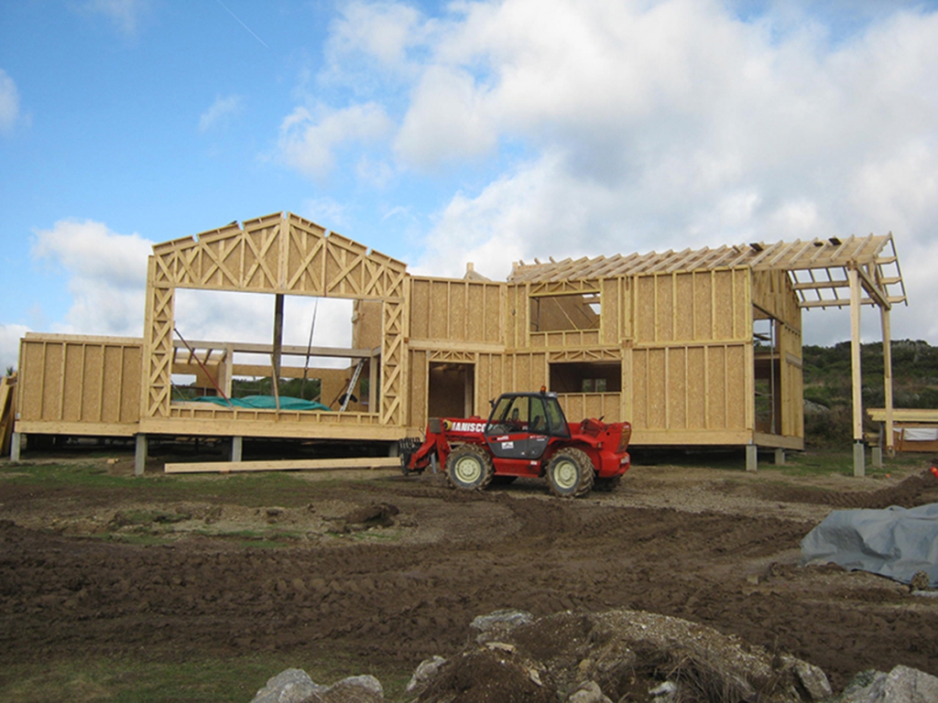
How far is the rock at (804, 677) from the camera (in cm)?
459.8
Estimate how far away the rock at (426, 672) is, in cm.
471.9
